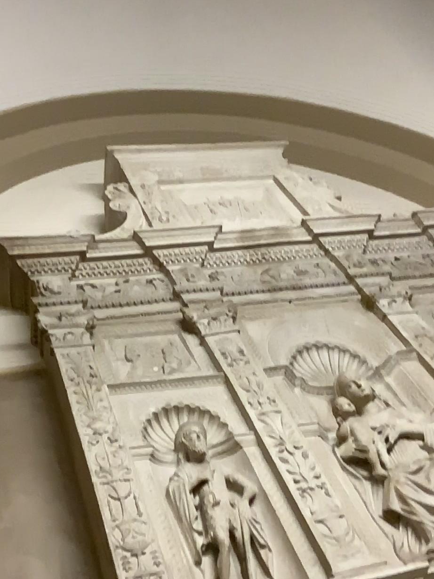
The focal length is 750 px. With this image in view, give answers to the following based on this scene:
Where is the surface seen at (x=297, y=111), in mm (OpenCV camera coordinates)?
(493, -1093, 4719)

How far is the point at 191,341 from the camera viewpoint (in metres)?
2.84

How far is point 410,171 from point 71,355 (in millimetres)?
2666

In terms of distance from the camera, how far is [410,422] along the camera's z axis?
8.50 ft

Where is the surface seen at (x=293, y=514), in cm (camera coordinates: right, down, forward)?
(23, 66, 219)

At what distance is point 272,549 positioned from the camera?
2.11 m

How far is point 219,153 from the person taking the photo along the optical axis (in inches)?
159

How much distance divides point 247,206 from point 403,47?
1589 millimetres

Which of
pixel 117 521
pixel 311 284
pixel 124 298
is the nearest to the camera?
pixel 117 521

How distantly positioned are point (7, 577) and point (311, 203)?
91.6 inches

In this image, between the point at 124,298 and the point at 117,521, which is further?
the point at 124,298

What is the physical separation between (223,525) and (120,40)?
3.19 metres

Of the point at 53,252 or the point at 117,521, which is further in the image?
the point at 53,252

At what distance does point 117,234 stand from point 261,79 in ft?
6.04

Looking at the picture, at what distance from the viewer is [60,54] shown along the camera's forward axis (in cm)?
425

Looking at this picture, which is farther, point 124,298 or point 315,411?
point 124,298

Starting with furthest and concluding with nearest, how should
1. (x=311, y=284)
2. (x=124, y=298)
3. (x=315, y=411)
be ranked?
(x=311, y=284)
(x=124, y=298)
(x=315, y=411)

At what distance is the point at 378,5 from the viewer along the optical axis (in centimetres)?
455

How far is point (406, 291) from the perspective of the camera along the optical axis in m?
3.32

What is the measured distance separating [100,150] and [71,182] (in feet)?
1.08

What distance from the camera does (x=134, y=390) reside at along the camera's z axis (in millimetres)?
2567

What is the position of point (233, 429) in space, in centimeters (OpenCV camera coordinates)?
(6, 46, 250)

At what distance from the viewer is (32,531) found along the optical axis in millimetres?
2204
